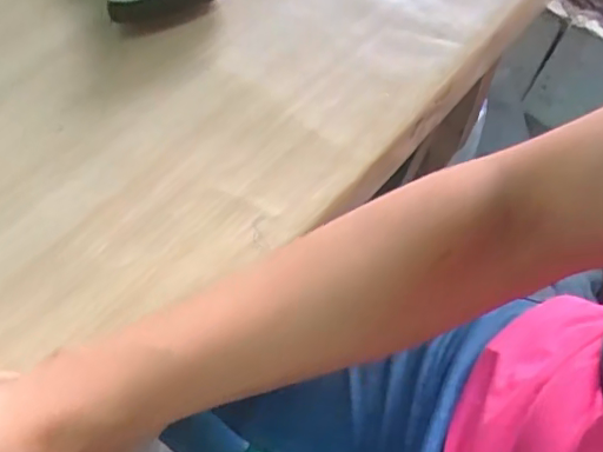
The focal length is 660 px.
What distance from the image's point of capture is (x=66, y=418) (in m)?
0.256

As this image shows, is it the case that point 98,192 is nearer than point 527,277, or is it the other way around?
point 527,277

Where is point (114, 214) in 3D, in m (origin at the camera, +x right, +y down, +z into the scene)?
(-0.101, -0.006, 0.359)

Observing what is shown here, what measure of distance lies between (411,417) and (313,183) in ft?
0.612

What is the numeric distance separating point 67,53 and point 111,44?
26mm

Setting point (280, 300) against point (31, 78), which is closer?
point (280, 300)

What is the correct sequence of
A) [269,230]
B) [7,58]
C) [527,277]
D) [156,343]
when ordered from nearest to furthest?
[156,343] < [527,277] < [269,230] < [7,58]

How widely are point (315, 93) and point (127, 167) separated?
12.1 cm

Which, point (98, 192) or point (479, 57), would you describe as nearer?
point (98, 192)

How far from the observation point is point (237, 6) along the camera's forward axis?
42.7cm

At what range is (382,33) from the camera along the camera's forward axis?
1.413 ft

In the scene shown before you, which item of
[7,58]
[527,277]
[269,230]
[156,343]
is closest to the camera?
[156,343]

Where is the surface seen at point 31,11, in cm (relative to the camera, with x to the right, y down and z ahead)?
(-16.9, -13.4, 40.9)

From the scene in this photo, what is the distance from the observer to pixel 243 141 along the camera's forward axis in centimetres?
38.8

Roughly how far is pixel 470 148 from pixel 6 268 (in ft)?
2.649

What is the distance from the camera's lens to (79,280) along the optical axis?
13.31 inches

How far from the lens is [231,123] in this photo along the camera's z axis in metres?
0.394

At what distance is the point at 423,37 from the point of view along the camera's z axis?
0.434 metres

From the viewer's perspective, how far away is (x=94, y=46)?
392mm

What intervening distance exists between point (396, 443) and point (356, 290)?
0.202 metres

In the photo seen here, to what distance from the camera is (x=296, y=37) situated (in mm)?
427

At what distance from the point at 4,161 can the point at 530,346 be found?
340 millimetres

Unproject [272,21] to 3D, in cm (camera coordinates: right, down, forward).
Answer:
(-1.9, -13.6, 43.1)
